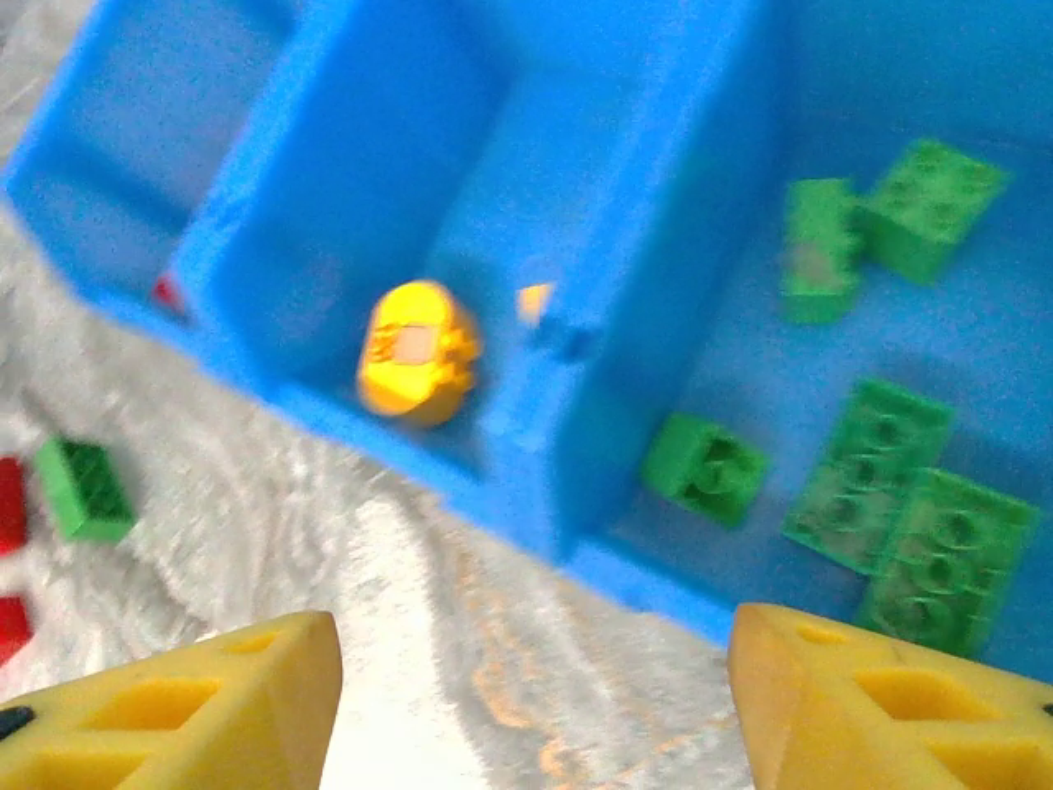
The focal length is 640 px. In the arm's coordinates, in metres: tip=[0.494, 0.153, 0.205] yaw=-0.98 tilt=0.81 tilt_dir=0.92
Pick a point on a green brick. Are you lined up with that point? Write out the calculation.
Green brick: pixel (951, 555)
Where the gripper would land if it went straight down: (662, 616)
Offset right in the picture ≈ 0.092 m
Offset up in the picture ≈ 0.017 m
Picture right, in the arm's axes = (cos(yaw), sin(yaw)) = (cos(-0.98), sin(-0.98)) = (0.557, -0.830)
Picture up, in the arm's axes = (-sin(yaw), cos(yaw)) = (0.830, 0.557)
Move = offset right × picture right + offset up × picture up = 0.092 × (0.557, -0.830) + 0.017 × (0.830, 0.557) = (0.065, -0.067) m
Target = tip + move = (0.494, 0.153) + (0.065, -0.067) = (0.559, 0.086) m
Length of the move = √(0.065² + (-0.067)²) = 0.093 m
Lined up (within 0.02 m)? 0.093 ≥ 0.02, so no
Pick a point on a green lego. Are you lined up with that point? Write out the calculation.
Green lego: pixel (700, 468)
Where the gripper would land if it went straight down: (662, 616)
Offset right in the picture ≈ 0.015 m
Offset up in the picture ≈ 0.054 m
Picture right, in the arm's axes = (cos(yaw), sin(yaw)) = (cos(-0.98), sin(-0.98)) = (0.557, -0.830)
Picture up, in the arm's axes = (-sin(yaw), cos(yaw)) = (0.830, 0.557)
Move = offset right × picture right + offset up × picture up = 0.015 × (0.557, -0.830) + 0.054 × (0.830, 0.557) = (0.053, 0.018) m
Target = tip + move = (0.494, 0.153) + (0.053, 0.018) = (0.547, 0.171) m
Length of the move = √(0.053² + 0.018²) = 0.056 m
Lined up (within 0.02 m)? 0.056 ≥ 0.02, so no
